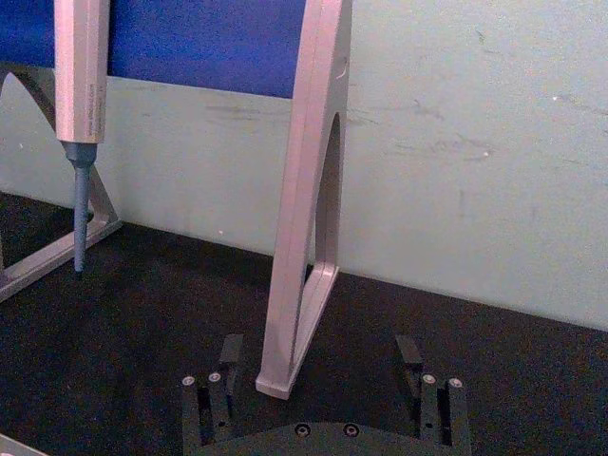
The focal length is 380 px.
Give the depth of point (88, 161) relative to the camera. Round it.
=> ~0.26 m.
Are the camera and point (343, 221) separated by more than 0.17 m? Yes or no?
=> Yes.
Tell me: point (562, 135) or point (128, 127), which is nearer the camera?
=> Point (562, 135).
What's the depth to point (321, 118)? Round it.
=> ~0.22 m.
Tell me the distance from the viewpoint to point (466, 202). Round it.
=> ~0.35 m.
